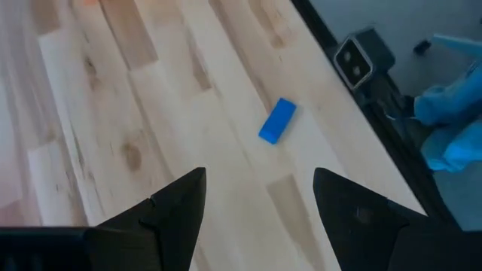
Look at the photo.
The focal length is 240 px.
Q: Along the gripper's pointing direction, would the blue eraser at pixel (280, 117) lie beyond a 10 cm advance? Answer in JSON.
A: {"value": true}
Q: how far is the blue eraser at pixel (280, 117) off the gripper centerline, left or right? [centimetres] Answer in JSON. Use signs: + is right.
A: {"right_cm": 3.0}
